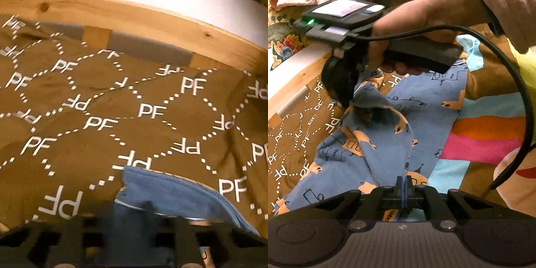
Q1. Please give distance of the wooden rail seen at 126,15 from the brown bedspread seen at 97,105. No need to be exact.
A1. 16 cm

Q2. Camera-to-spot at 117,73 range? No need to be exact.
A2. 31 cm

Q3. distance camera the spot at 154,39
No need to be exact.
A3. 33 cm

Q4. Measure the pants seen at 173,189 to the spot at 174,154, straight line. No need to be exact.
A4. 7 cm

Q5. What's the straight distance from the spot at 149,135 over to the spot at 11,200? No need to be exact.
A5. 15 cm

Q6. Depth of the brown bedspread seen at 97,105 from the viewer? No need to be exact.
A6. 28 cm

